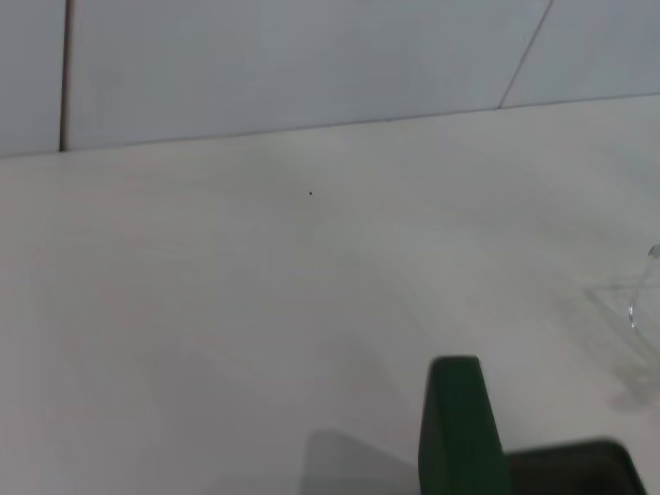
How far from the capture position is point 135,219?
350 millimetres

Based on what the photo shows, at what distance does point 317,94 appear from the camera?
17.90 inches

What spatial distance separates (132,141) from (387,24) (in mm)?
186

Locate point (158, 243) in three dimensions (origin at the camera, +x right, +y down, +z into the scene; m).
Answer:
(-0.090, -0.002, 0.340)

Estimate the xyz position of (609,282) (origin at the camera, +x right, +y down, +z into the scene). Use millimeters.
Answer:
(185, 23, 439)

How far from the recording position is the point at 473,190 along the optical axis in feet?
1.59

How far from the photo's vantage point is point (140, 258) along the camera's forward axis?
328 millimetres

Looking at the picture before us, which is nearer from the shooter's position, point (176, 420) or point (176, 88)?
point (176, 420)

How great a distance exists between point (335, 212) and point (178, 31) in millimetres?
139

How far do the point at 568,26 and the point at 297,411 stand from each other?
1.448ft

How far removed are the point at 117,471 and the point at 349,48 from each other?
0.31 metres

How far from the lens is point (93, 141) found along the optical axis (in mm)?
381

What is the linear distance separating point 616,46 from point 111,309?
55.2 cm

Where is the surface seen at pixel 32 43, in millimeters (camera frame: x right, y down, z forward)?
(-146, -101, 324)

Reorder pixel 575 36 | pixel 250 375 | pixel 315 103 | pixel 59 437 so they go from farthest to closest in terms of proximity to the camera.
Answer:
pixel 575 36, pixel 315 103, pixel 250 375, pixel 59 437

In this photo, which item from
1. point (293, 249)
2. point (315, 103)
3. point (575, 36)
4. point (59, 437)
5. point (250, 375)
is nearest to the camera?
point (59, 437)

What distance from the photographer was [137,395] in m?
0.27

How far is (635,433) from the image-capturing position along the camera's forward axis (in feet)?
1.10

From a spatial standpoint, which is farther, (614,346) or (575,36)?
(575,36)

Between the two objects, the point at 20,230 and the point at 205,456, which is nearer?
the point at 205,456

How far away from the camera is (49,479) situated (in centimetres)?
23.2

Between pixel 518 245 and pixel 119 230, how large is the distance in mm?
257

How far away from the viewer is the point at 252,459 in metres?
0.26
